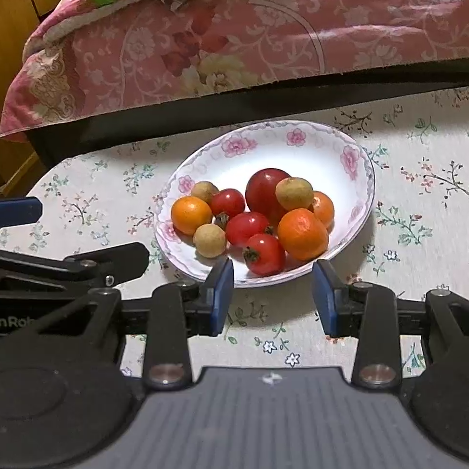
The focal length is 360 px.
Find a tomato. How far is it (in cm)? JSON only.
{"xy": [263, 252], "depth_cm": 23.6}
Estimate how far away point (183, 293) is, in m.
0.100
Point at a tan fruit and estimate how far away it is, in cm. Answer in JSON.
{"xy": [293, 191], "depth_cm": 25.0}
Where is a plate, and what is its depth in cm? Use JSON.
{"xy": [317, 152], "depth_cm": 33.1}
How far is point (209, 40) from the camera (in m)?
0.357
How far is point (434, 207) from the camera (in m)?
0.273
